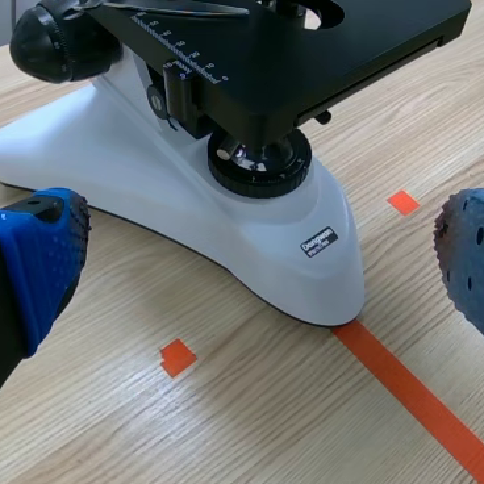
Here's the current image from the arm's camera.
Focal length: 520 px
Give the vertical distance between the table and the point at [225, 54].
about 7.0 in

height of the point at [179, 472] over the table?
about 0.0 in

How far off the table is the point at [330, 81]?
about 7.0 in

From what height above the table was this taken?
about 12.2 in

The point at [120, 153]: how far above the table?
about 2.3 in

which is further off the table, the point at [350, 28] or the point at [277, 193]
the point at [350, 28]

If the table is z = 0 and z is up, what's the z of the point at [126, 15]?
about 6.8 in

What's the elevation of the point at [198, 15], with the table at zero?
about 7.0 in

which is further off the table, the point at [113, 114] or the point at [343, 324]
the point at [113, 114]

